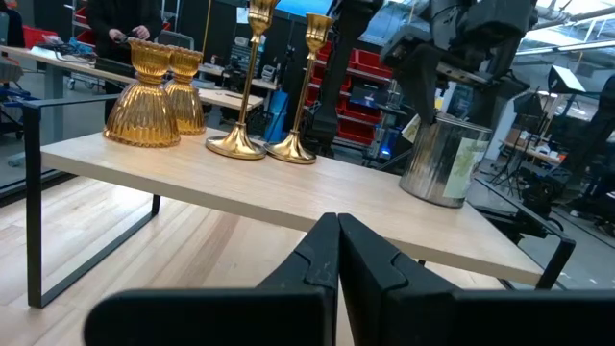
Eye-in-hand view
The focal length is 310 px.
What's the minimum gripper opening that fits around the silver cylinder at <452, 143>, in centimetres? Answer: 6.7 centimetres
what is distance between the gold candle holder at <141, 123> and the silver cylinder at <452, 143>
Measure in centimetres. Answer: 30.8 centimetres
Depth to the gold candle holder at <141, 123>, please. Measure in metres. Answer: 0.288 metres
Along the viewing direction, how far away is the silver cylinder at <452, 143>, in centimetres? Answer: 32.4 centimetres
